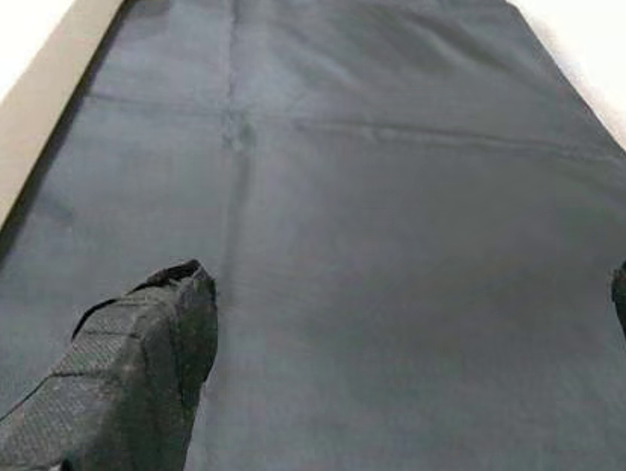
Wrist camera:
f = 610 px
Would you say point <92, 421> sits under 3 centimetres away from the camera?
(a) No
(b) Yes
a
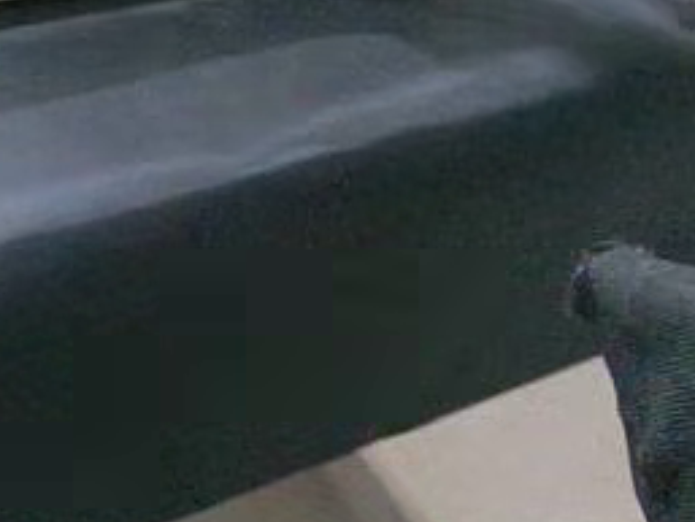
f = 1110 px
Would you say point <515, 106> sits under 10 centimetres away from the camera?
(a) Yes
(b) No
b
